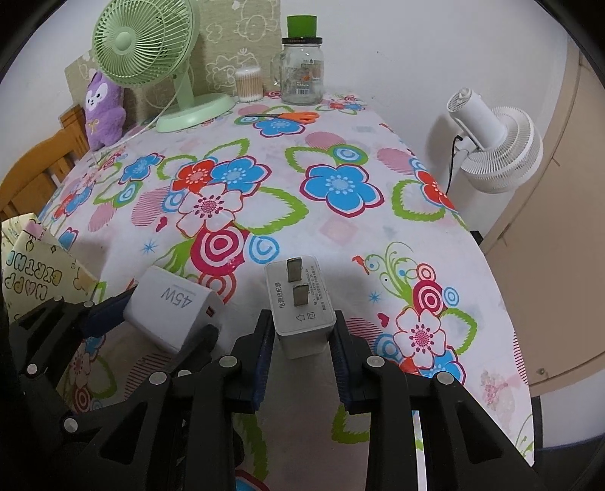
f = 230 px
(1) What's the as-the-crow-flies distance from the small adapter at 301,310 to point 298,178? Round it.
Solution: Somewhere around 17 centimetres.
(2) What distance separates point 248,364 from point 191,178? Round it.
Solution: About 23 centimetres, straight-line.
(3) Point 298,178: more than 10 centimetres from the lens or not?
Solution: Yes.
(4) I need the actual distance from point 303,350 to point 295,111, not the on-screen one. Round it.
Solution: It comes to 38 centimetres.
